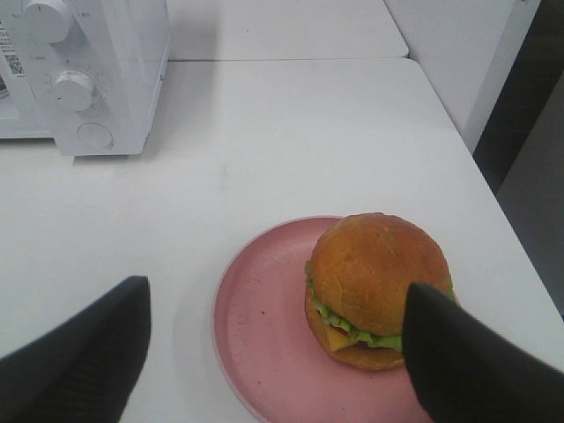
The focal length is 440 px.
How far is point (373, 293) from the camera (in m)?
0.301
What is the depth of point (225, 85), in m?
0.641
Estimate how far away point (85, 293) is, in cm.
40.4
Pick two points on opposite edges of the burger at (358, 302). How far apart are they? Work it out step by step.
Actual span ≈ 11.7 cm
Opposite edges: (323, 347), (419, 228)
Span in the image = √((419 - 323)² + (347 - 228)²) = 153 px
